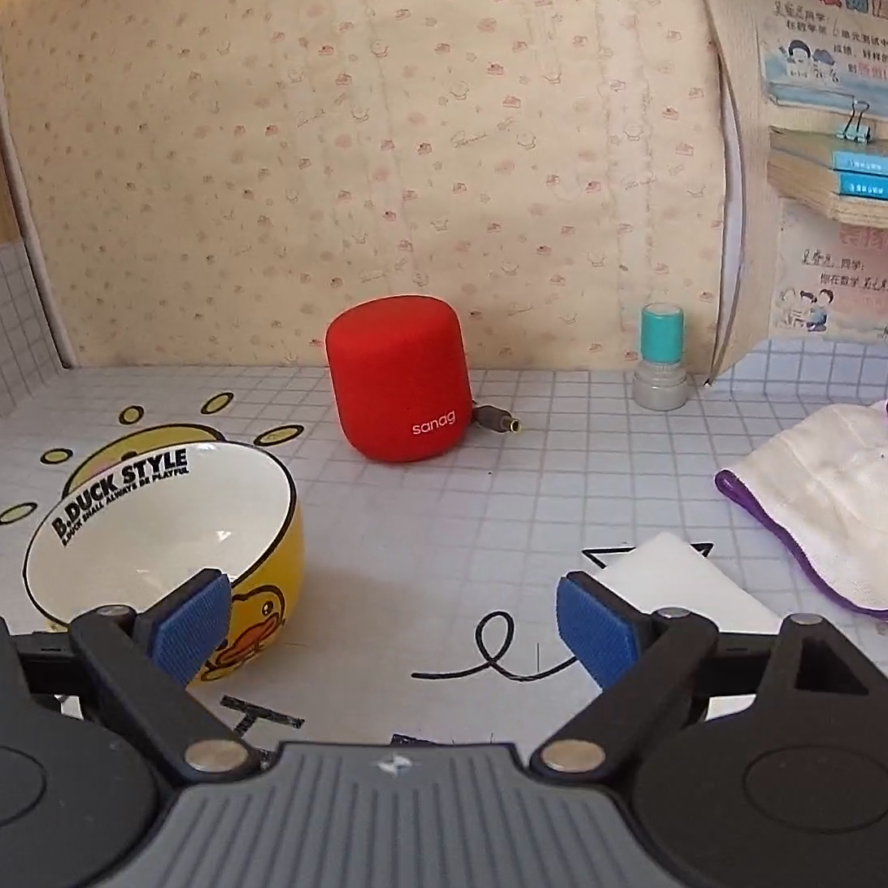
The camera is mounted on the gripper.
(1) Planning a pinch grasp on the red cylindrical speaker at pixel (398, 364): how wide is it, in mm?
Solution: 77 mm
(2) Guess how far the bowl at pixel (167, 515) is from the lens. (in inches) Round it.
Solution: 11 in
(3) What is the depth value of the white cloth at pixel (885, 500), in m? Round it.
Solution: 0.24 m
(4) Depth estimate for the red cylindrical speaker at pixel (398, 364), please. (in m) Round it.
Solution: 0.32 m
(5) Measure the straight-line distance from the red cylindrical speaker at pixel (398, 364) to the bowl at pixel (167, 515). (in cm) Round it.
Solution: 14 cm
